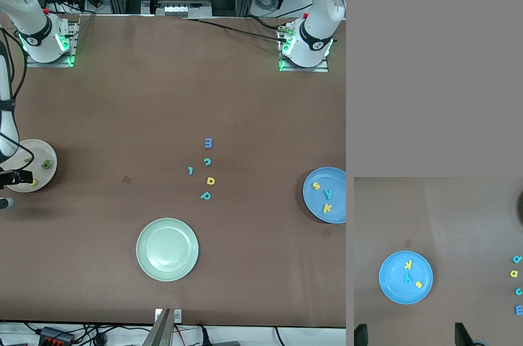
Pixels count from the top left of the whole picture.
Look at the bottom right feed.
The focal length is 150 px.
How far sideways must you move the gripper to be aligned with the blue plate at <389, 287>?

Left: 11.0 cm.

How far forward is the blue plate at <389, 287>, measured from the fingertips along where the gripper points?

39.6 cm.

